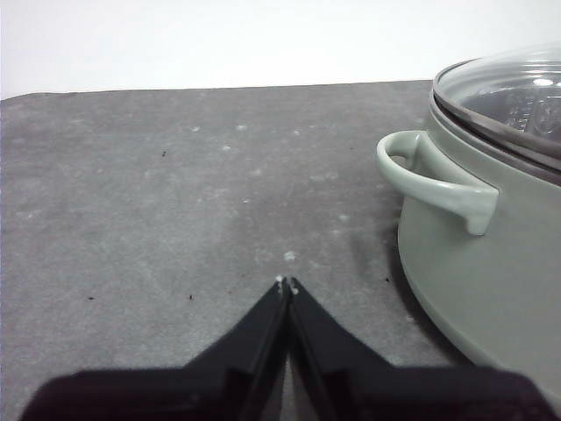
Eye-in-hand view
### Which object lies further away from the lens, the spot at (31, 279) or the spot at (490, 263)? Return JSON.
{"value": "spot at (31, 279)"}

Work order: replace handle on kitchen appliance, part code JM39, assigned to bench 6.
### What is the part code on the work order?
The part code is JM39.

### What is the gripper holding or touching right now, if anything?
Nothing

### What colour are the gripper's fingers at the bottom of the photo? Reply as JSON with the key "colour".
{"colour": "black"}

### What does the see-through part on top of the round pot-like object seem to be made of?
Clear glass or plastic

